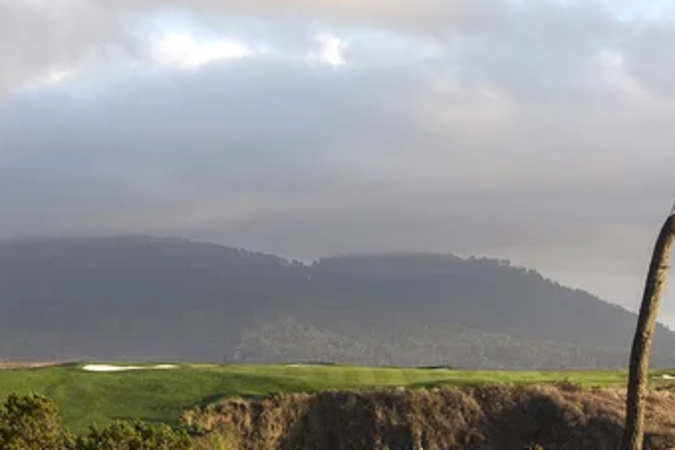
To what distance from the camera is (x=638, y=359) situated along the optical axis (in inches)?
1564

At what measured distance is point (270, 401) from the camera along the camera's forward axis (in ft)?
248

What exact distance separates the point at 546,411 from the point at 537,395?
1656mm

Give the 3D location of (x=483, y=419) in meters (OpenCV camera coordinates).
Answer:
(7.67, 10.23, 77.46)

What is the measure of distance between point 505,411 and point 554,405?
8.70 ft

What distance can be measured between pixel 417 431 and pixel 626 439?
35663mm

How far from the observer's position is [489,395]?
79341 millimetres

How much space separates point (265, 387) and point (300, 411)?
4.22 metres

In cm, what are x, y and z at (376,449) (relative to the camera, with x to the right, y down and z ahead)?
(191, 1110, 7308)

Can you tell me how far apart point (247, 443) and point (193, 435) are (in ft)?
24.7

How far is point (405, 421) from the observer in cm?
7510

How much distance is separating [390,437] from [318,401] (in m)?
4.66

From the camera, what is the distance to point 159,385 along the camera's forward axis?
80.1m

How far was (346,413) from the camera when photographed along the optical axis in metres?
75.1

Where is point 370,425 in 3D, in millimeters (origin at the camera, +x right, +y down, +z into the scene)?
(1650, 10118, 74559)

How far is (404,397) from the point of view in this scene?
76.9 metres

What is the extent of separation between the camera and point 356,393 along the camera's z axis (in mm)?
76946

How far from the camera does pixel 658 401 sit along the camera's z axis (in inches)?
3021
